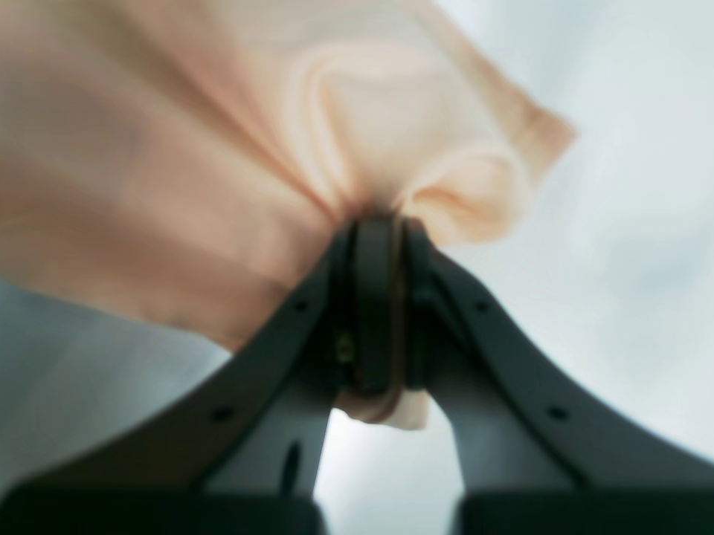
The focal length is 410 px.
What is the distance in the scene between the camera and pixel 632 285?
0.20 metres

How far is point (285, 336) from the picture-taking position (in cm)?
7.7

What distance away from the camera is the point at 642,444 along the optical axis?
5.0 cm

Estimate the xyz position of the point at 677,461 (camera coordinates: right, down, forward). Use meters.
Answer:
(0.040, 0.024, 0.047)

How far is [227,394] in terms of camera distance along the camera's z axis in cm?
6.4

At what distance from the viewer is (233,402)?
0.06 metres

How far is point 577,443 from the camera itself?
0.165 feet

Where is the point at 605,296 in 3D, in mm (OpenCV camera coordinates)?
(130, 15, 202)

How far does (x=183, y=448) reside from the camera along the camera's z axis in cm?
5.3

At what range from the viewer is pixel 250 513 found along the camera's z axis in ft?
0.13

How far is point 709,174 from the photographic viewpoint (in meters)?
0.20
